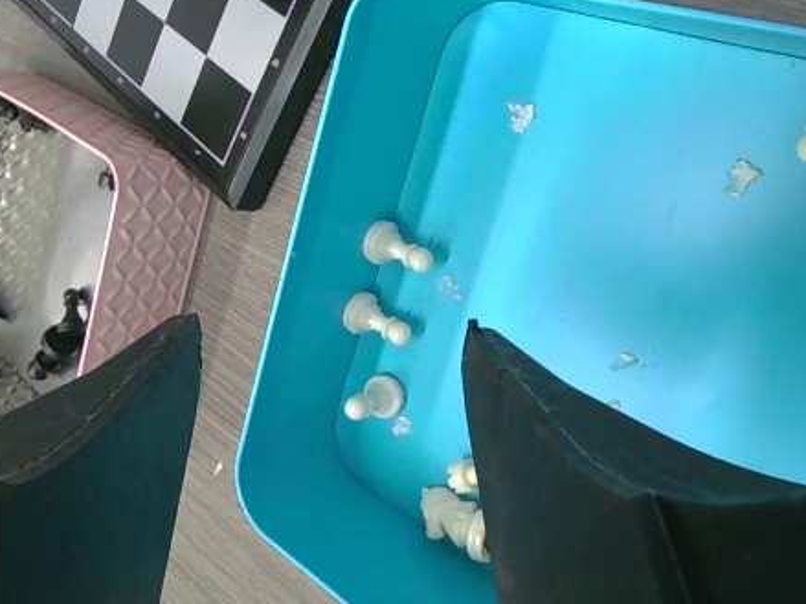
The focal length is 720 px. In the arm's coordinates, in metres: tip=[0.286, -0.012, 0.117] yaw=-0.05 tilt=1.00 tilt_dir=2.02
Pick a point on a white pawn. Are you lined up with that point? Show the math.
White pawn: at (362, 314)
Spot straight below the gripper: (524, 297)
Gap right in the picture ≈ -0.056 m
Gap up in the picture ≈ -0.009 m
Picture right, in the arm's axes = (cos(yaw), sin(yaw)) = (cos(-0.05), sin(-0.05)) = (0.999, -0.050)
Picture up, in the arm's axes = (-sin(yaw), cos(yaw)) = (0.050, 0.999)
Move = gap right * picture right + gap up * picture up = -0.056 * (0.999, -0.050) + (-0.009) * (0.050, 0.999) = (-0.056, -0.006) m
Goal = tip + move = (0.286, -0.012) + (-0.056, -0.006) = (0.230, -0.018) m
Distance to move = sqrt((-0.056)^2 + (-0.006)^2) = 0.056 m
Lined up (within 0.02 m)? 0.056 >= 0.02, so no
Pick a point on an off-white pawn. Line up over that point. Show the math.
Off-white pawn: at (382, 399)
Spot straight below the gripper: (524, 297)
Gap right in the picture ≈ -0.050 m
Gap up in the picture ≈ -0.040 m
Picture right, in the arm's axes = (cos(yaw), sin(yaw)) = (cos(-0.05), sin(-0.05)) = (0.999, -0.050)
Picture up, in the arm's axes = (-sin(yaw), cos(yaw)) = (0.050, 0.999)
Move = gap right * picture right + gap up * picture up = -0.050 * (0.999, -0.050) + (-0.040) * (0.050, 0.999) = (-0.052, -0.037) m
Goal = tip + move = (0.286, -0.012) + (-0.052, -0.037) = (0.234, -0.049) m
Distance to move = sqrt((-0.052)^2 + (-0.037)^2) = 0.064 m
Already lined up (within 0.02 m)? 0.064 >= 0.02, so no
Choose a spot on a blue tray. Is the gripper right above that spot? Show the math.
Blue tray: at (549, 133)
Spot straight below the gripper: (524, 297)
Gap right in the picture ≈ 0.008 m
Gap up in the picture ≈ 0.052 m
Picture right, in the arm's axes = (cos(yaw), sin(yaw)) = (cos(-0.05), sin(-0.05)) = (0.999, -0.050)
Picture up, in the arm's axes = (-sin(yaw), cos(yaw)) = (0.050, 0.999)
Move = gap right * picture right + gap up * picture up = 0.008 * (0.999, -0.050) + 0.052 * (0.050, 0.999) = (0.011, 0.052) m
Goal = tip + move = (0.286, -0.012) + (0.011, 0.052) = (0.297, 0.040) m
Distance to move = sqrt(0.011^2 + 0.052^2) = 0.053 m
Lined up (within 0.02 m)? 0.053 >= 0.02, so no
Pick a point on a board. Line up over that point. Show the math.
Board: at (215, 63)
Spot straight below the gripper: (524, 297)
Gap right in the picture ≈ -0.127 m
Gap up in the picture ≈ 0.088 m
Picture right, in the arm's axes = (cos(yaw), sin(yaw)) = (cos(-0.05), sin(-0.05)) = (0.999, -0.050)
Picture up, in the arm's axes = (-sin(yaw), cos(yaw)) = (0.050, 0.999)
Move = gap right * picture right + gap up * picture up = -0.127 * (0.999, -0.050) + 0.088 * (0.050, 0.999) = (-0.122, 0.094) m
Goal = tip + move = (0.286, -0.012) + (-0.122, 0.094) = (0.164, 0.082) m
Distance to move = sqrt((-0.122)^2 + 0.094^2) = 0.154 m
Already lined up (within 0.02 m)? 0.154 >= 0.02, so no
